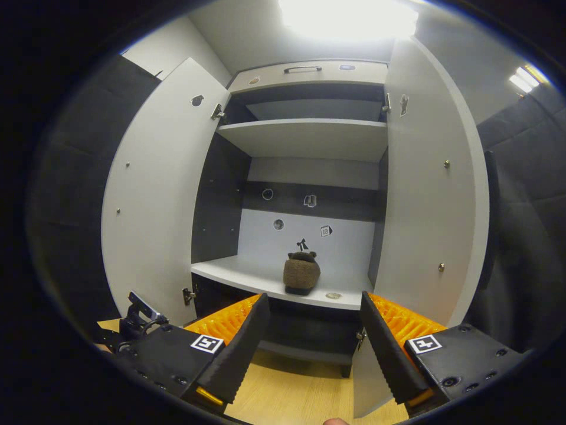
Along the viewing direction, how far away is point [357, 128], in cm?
39.0
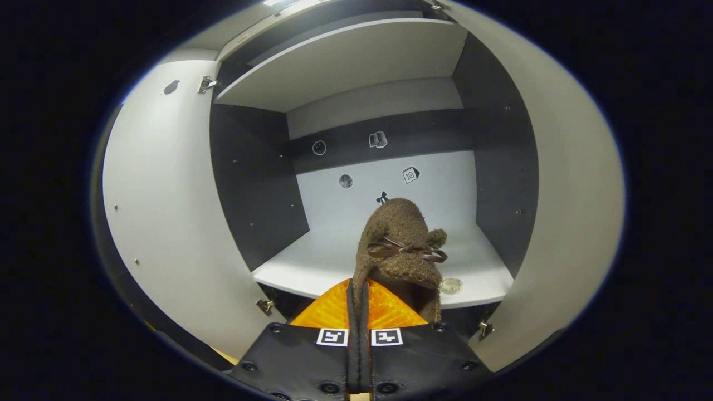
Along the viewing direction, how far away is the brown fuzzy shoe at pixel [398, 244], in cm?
14.5
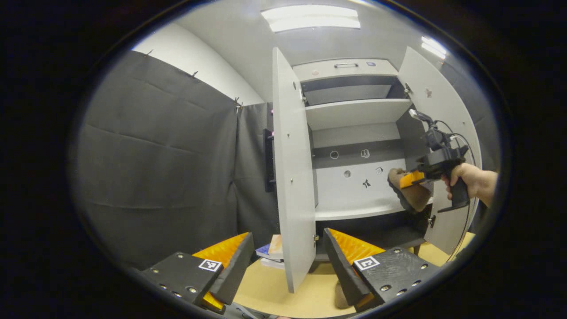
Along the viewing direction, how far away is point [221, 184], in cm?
100.8
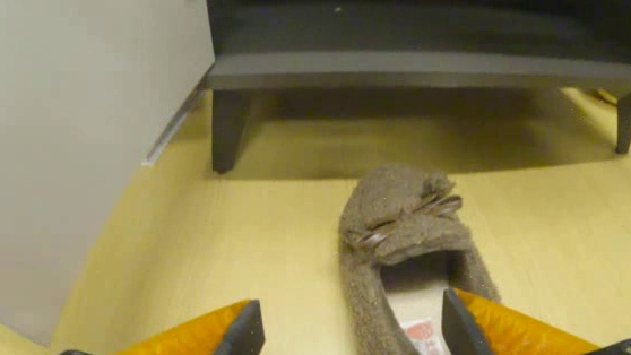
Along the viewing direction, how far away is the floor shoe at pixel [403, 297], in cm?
24.1
